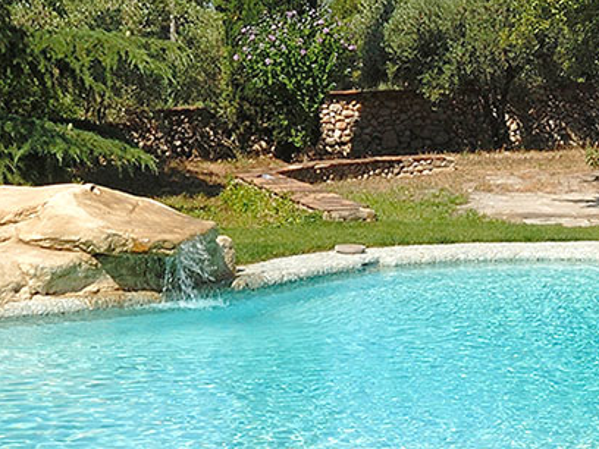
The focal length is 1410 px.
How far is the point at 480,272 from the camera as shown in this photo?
15.9m

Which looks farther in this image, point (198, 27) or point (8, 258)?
point (198, 27)

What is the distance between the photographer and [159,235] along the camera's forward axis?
14210mm

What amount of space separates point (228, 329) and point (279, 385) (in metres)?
2.18

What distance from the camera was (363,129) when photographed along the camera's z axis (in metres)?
29.5

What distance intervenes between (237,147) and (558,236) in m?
12.3

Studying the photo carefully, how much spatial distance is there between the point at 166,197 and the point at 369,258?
24.0 feet

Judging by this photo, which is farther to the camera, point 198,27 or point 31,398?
point 198,27

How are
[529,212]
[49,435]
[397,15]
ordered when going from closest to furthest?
[49,435] → [529,212] → [397,15]

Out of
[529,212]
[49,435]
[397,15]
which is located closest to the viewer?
[49,435]

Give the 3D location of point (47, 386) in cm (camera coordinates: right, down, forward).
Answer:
(-183, 123, 1117)

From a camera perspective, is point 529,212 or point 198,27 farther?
point 198,27

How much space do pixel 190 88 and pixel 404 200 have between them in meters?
8.01

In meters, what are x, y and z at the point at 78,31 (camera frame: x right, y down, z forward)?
(-2.92, -2.63, 20.72)

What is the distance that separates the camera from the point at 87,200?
46.8ft

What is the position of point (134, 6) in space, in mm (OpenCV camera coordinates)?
(-3354, -4606, 31838)

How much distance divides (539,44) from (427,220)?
38.5ft

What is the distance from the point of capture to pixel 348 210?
19629 millimetres

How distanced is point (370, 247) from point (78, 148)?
500cm

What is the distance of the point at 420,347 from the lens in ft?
40.1

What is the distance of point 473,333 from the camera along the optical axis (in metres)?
12.6

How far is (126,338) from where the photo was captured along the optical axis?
12925mm

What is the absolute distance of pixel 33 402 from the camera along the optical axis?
35.1ft
